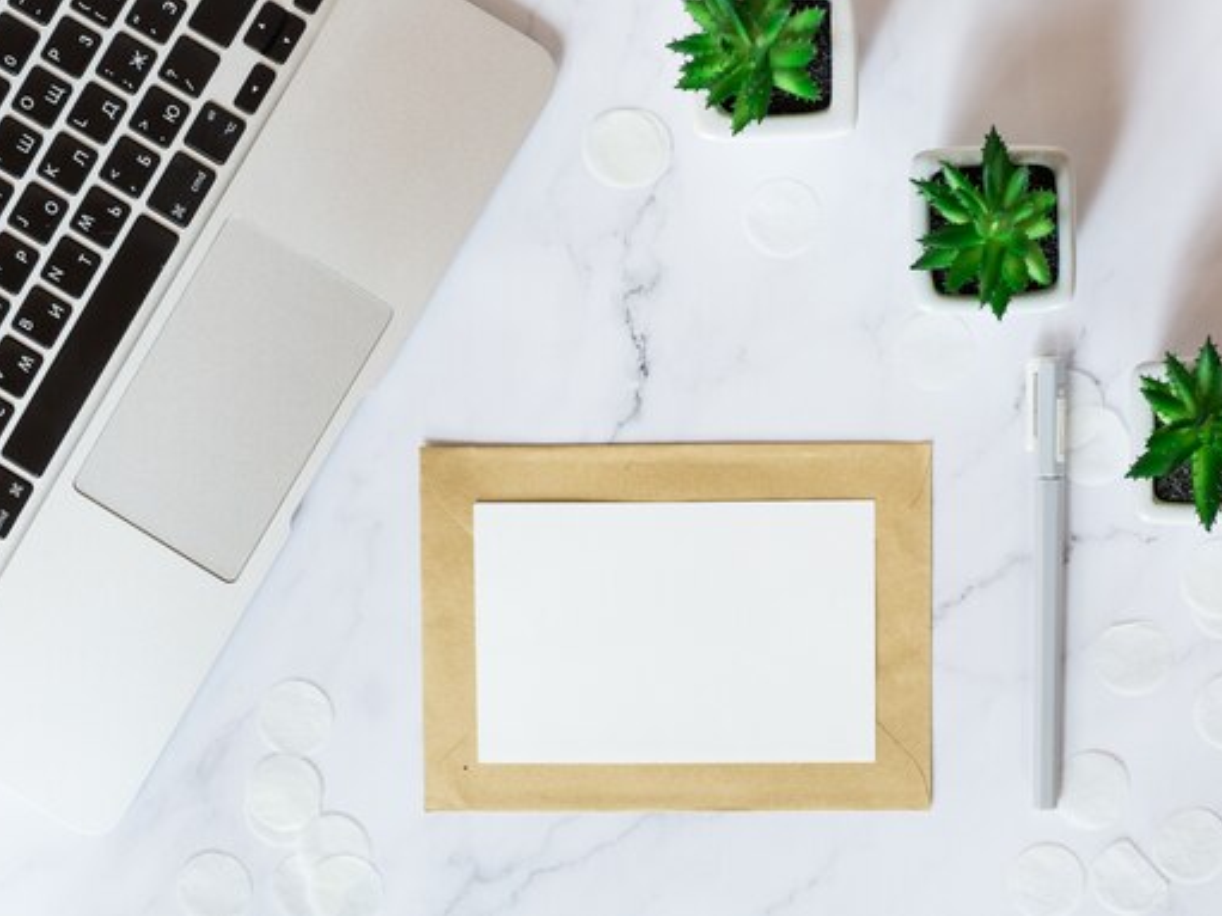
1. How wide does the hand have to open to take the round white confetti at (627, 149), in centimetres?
2.9 centimetres
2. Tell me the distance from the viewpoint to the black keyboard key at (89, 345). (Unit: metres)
0.772 metres
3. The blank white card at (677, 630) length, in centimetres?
13.3 centimetres
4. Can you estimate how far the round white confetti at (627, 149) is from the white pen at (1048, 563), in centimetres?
19.6 centimetres
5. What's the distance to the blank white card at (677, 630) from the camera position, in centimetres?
79.4 centimetres
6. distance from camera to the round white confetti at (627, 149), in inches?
31.3 inches
